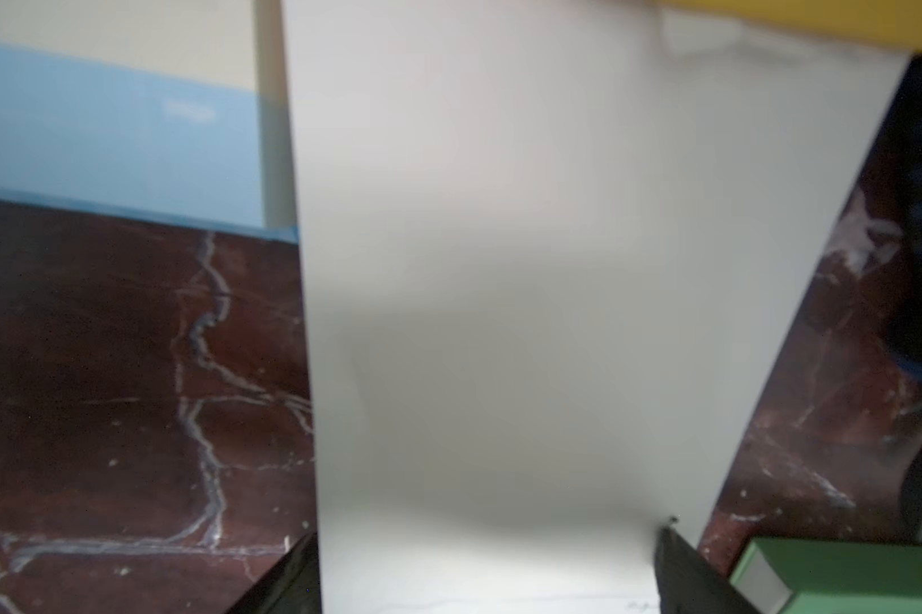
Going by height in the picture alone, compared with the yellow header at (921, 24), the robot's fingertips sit lower.
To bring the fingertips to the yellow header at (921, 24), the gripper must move 0.06 metres right, 0.10 metres up and 0.01 metres forward.
